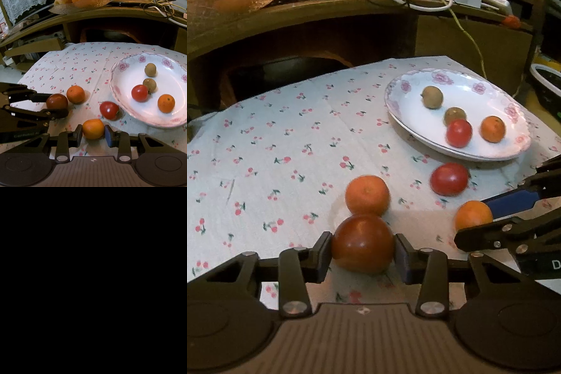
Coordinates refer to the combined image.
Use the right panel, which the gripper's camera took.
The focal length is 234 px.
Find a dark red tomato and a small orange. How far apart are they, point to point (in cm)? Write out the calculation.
Dark red tomato: pixel (363, 244), depth: about 13.1 cm
Small orange: pixel (368, 195), depth: about 17.6 cm
Gap in the image plane: about 2.6 cm
Depth gap = 17.6 - 13.1 = 4.5 cm
Straight-line distance = sqrt(gap in the image plane^2 + depth gap^2) = sqrt(2.6^2 + 4.5^2) = 5.2 cm
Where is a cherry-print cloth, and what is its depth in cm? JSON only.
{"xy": [267, 142], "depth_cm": 25.1}
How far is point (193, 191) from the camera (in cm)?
20.4
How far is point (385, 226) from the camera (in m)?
0.142
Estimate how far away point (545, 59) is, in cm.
72.0
